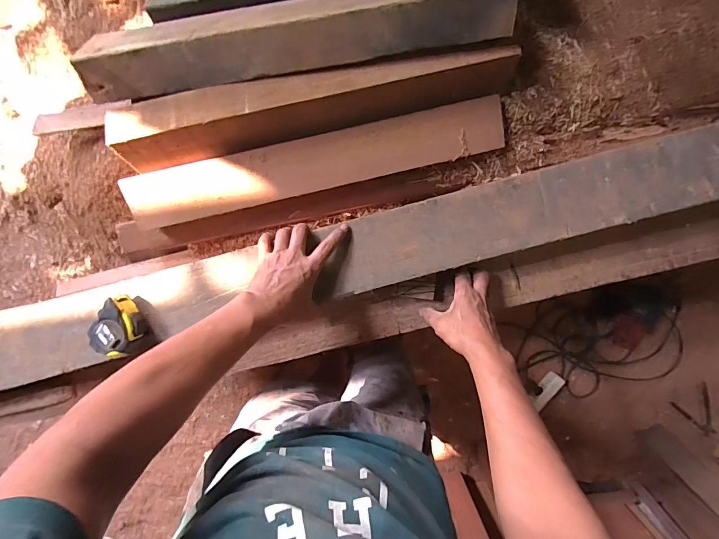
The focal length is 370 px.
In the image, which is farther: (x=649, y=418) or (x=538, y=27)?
(x=649, y=418)

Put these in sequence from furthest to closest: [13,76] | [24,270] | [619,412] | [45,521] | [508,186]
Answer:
[619,412] → [24,270] → [13,76] → [508,186] → [45,521]

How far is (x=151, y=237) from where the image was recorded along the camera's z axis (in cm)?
79.8

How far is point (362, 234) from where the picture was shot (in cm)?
56.3

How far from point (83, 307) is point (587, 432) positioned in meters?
1.602

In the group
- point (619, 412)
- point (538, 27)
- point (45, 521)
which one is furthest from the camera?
point (619, 412)

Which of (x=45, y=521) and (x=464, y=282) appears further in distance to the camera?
(x=464, y=282)

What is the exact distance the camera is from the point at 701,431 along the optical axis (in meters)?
1.403

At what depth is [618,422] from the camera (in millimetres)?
1383

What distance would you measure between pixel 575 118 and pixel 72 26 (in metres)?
1.239

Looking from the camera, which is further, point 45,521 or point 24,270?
point 24,270

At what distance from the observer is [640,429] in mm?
1390

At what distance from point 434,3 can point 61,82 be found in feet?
3.549

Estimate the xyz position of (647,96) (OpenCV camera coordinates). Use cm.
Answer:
(61.8, -37.0, 79.6)

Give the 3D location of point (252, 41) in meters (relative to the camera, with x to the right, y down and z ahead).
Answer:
(-0.181, -0.387, 0.630)

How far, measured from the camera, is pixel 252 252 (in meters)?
0.576

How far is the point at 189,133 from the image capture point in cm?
67.8

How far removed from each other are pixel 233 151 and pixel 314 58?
22.7 cm

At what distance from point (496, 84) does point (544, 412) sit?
1.170m

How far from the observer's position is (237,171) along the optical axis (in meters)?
0.733

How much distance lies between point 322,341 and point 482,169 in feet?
1.634

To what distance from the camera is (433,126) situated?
2.452ft

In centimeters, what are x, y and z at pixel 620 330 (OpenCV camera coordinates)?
(90.9, 21.3, 129.2)
